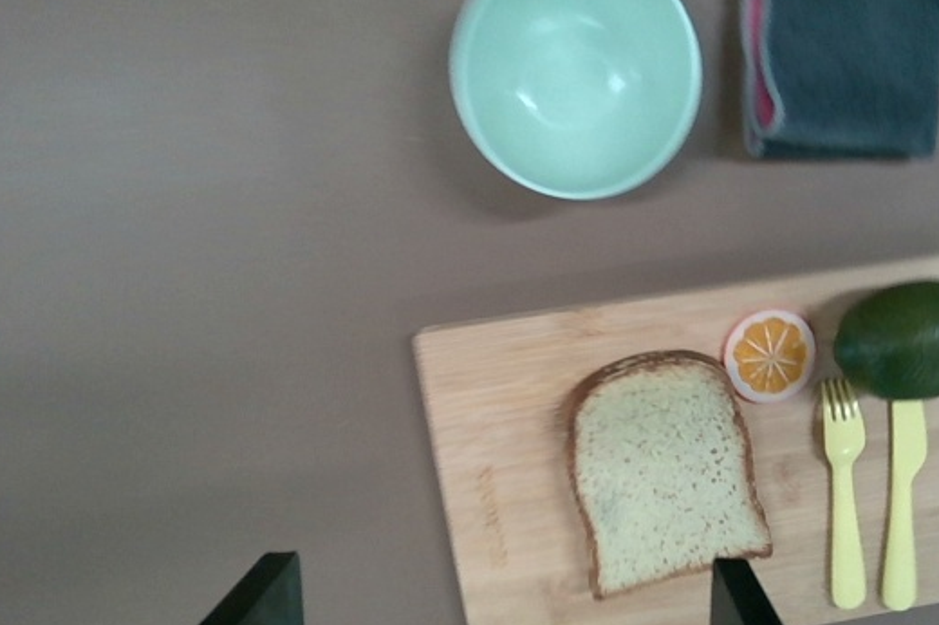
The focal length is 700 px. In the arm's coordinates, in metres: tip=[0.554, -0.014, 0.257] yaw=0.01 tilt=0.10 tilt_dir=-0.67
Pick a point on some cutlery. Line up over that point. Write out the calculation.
Cutlery: at (901, 512)
Spot straight below the gripper: (503, 349)
Error right in the picture ≈ 0.251 m
Error up in the picture ≈ -0.115 m
Picture right, in the arm's axes = (cos(yaw), sin(yaw)) = (cos(0.01), sin(0.01)) = (1.000, 0.010)
Picture up, in the arm's axes = (-sin(yaw), cos(yaw)) = (-0.010, 1.000)
Move = error right · picture right + error up · picture up = 0.251 · (1.000, 0.010) + (-0.115) · (-0.010, 1.000) = (0.252, -0.112) m
New position = tip + move = (0.554, -0.014) + (0.252, -0.112) = (0.806, -0.126) m
Length of the move = √(0.252² + (-0.112)²) = 0.276 m
Lined up to begin with (within 0.02 m)? 0.276 ≥ 0.02, so no
